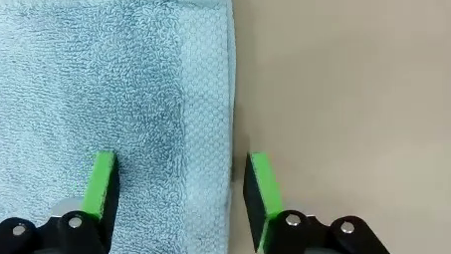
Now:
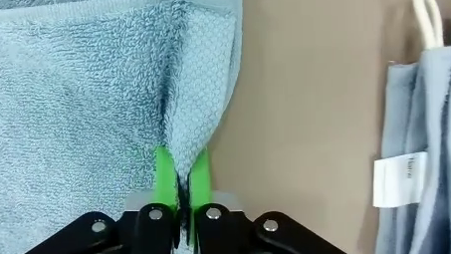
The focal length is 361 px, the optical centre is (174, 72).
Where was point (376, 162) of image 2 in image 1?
out of view
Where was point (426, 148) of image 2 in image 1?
out of view
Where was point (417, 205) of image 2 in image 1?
out of view
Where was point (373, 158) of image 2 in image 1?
out of view
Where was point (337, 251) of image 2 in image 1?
on the gripper
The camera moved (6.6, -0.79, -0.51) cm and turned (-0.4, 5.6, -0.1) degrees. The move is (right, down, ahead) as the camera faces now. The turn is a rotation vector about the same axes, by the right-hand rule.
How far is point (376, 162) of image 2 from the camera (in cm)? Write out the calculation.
Same point in image 1: out of view, so can't triangulate
Depth by eye ≈ 16.6 cm
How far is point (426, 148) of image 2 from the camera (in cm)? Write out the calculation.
Same point in image 1: out of view, so can't triangulate
Depth by eye ≈ 15.3 cm
